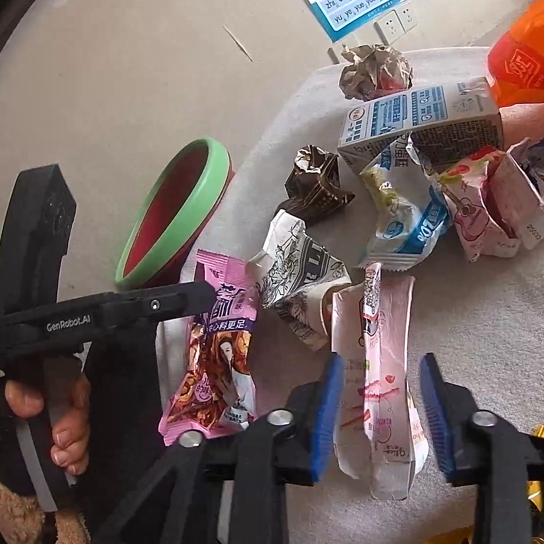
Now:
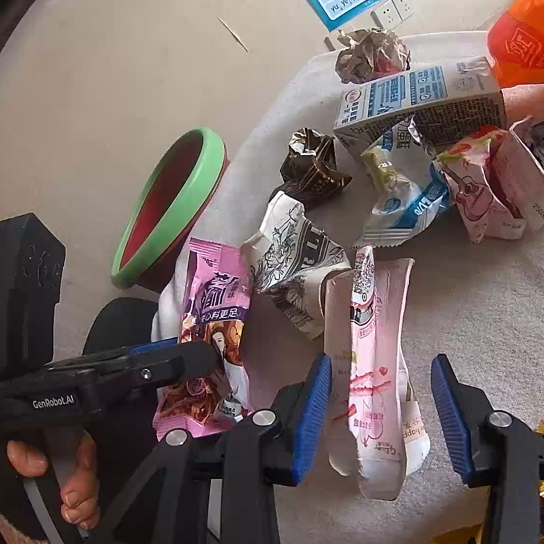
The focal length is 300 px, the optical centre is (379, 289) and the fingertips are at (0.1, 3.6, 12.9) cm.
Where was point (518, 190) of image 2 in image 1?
[513, 212]
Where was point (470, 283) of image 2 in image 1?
[467, 300]
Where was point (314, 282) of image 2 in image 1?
[316, 298]
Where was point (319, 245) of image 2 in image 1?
[320, 261]
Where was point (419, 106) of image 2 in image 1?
[420, 127]
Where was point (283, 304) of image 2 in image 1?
[288, 317]
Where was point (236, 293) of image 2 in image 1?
[242, 305]
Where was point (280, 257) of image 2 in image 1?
[283, 273]
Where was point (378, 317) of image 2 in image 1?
[382, 329]
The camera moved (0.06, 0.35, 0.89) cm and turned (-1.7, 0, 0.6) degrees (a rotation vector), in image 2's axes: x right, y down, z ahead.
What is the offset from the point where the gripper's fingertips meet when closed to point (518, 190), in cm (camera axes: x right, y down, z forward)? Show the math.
In image 1: (513, 212)
Lens distortion: too large to triangulate
Depth by eye ≈ 12.4 cm
Right of the camera ≈ 6.5 cm
Down from the camera ≈ -4.6 cm
From the fingertips = (right, down, depth) - fingertips = (6.5, -4.6, 12.4) - (0.1, 3.6, 12.9) = (6.4, -8.2, -0.5) cm
If I closed now, would that point be between the fingertips? no
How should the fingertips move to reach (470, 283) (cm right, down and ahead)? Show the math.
In image 1: (467, 300)
Lens distortion: small
With the camera's turn undone = (467, 300) rotated by (1.7, 0, -0.6) degrees = (467, 290)
Disparity in y = 290 - 283 = 7 px, too small to triangulate
Depth by eye ≈ 14.8 cm
Right of the camera ≈ 4.7 cm
Down from the camera ≈ -0.3 cm
From the fingertips = (right, down, depth) - fingertips = (4.7, -0.3, 14.8) - (0.1, 3.6, 12.9) = (4.6, -3.9, 1.9) cm
If I closed now, would that point be between the fingertips? no
